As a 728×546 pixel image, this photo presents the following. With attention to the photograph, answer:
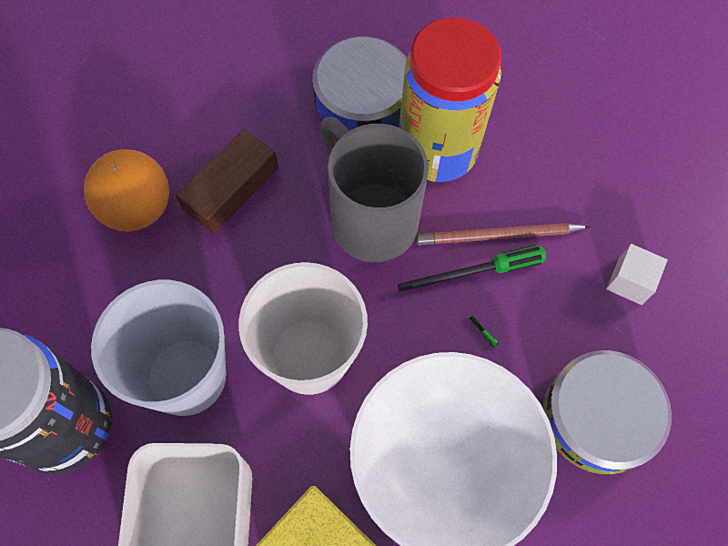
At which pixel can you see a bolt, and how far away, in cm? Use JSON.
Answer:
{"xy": [484, 331], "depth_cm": 59.7}

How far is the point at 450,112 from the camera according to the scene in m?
0.549

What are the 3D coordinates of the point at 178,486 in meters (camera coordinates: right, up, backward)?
(-0.132, -0.152, -0.553)

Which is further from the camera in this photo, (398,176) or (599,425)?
(398,176)

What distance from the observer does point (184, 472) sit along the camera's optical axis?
55.6cm

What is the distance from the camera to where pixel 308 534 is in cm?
51.1

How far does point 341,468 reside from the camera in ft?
1.844

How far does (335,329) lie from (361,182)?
12.7 centimetres

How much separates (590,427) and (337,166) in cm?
26.0

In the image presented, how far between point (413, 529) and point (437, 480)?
42mm

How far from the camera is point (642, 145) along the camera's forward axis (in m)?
0.666

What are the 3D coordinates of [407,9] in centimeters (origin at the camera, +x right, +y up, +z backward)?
(4.0, 24.4, -71.7)

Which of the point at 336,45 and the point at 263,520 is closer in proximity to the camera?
the point at 263,520

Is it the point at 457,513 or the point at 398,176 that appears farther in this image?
the point at 398,176

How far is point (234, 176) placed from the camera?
61.7cm

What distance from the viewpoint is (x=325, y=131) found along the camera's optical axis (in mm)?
599

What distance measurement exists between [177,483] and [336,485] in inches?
4.45

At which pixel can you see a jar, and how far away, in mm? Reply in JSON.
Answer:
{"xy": [450, 93], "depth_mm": 532}

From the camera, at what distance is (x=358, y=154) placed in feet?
1.943

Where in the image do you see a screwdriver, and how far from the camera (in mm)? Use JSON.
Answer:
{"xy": [497, 264], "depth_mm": 609}

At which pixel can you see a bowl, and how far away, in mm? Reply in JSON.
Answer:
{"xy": [453, 453], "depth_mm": 563}
